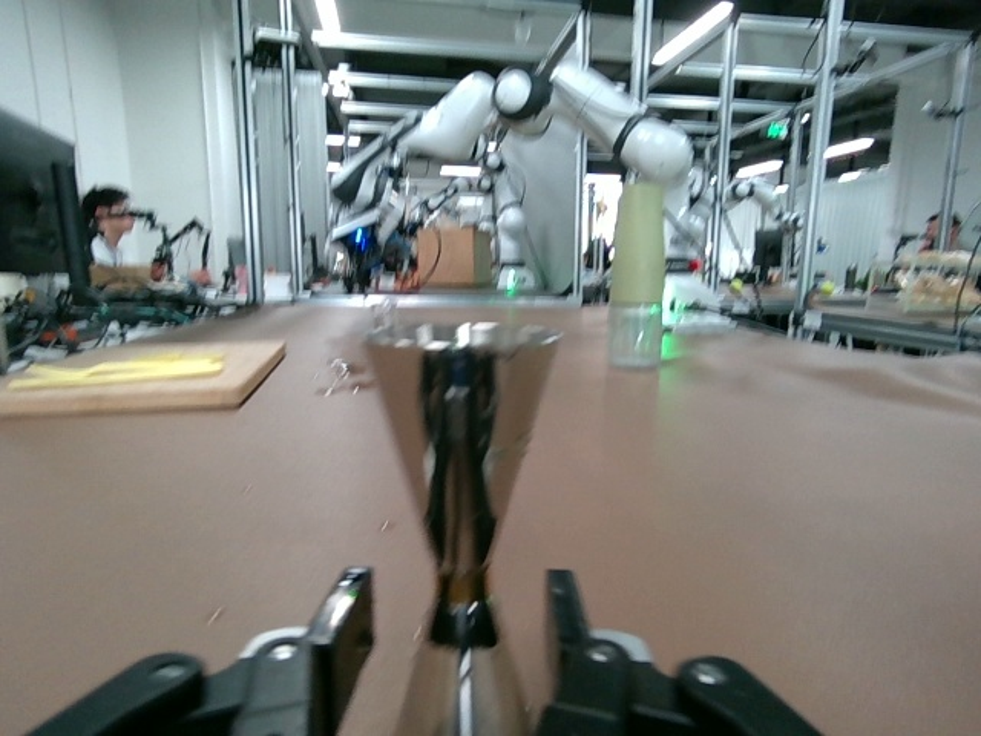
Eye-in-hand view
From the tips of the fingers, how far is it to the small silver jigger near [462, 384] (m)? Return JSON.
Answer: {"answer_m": 0.070}
